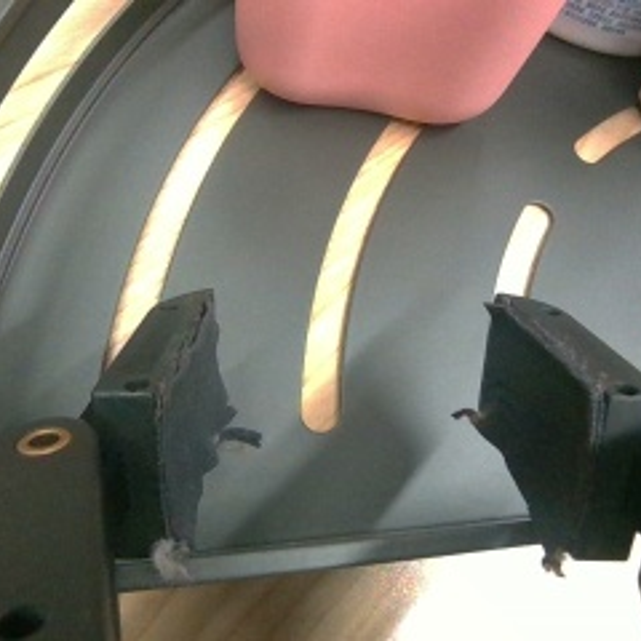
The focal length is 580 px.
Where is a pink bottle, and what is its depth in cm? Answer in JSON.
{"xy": [407, 60], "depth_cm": 12.5}
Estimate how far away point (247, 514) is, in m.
0.111
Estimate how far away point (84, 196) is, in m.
0.129
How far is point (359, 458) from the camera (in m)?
0.117
